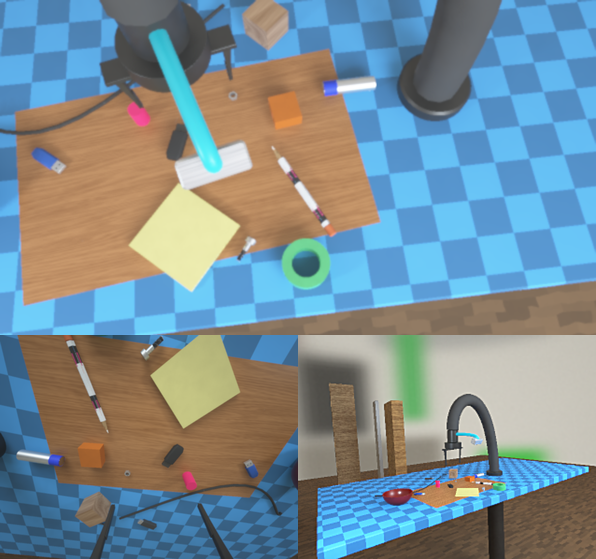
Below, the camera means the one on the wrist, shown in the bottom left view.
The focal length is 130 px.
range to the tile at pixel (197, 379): 16.5 centimeters
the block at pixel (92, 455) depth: 19.9 centimeters
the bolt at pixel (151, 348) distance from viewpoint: 14.8 centimeters
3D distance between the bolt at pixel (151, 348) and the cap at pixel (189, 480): 20.1 centimeters
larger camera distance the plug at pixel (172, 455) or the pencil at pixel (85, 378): The plug
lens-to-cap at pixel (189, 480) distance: 22.0 centimeters
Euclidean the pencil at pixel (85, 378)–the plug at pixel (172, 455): 16.8 centimeters
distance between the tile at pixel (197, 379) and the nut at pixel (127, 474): 19.2 centimeters
